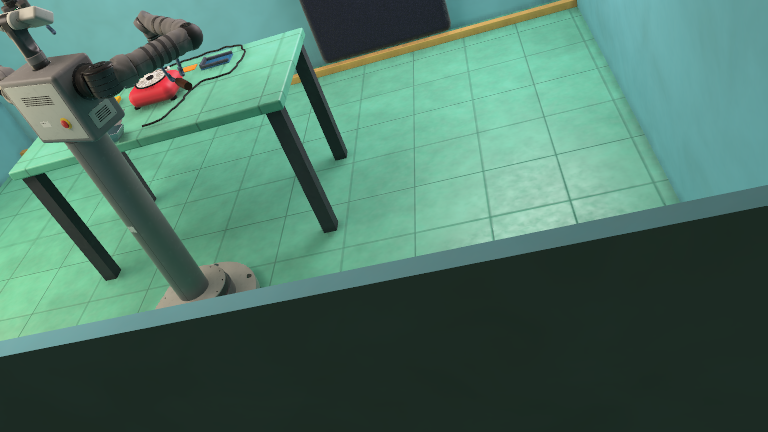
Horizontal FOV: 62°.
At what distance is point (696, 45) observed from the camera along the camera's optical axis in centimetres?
200.0

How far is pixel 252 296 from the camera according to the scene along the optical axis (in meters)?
1.288

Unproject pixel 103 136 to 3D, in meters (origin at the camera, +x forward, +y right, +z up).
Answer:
(2.431, -1.069, 0.303)

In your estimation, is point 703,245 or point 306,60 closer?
point 703,245

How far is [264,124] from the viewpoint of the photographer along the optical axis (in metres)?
4.351

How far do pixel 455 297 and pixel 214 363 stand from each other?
1.816ft

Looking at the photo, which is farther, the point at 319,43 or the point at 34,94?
the point at 319,43

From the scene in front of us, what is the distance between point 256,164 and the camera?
396.7 cm

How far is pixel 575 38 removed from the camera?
3.947 meters

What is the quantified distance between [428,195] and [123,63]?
155.6 cm

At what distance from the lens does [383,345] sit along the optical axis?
1328mm

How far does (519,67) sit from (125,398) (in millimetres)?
3097

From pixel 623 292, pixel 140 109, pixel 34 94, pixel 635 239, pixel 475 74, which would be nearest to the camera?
pixel 635 239

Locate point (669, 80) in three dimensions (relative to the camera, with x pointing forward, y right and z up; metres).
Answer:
(2.401, 1.075, 0.510)

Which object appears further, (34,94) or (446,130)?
(446,130)

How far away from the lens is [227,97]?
2.901m

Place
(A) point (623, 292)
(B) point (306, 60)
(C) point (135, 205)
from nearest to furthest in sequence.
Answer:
(A) point (623, 292) → (C) point (135, 205) → (B) point (306, 60)

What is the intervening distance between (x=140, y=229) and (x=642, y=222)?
6.928ft

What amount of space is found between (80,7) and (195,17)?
82.2 cm

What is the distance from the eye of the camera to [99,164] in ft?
8.013

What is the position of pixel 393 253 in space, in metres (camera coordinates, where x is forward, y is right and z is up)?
(2.948, 0.044, -0.173)

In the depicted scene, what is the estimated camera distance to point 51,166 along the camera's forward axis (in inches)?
117.21

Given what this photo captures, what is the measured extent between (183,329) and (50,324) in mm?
2454
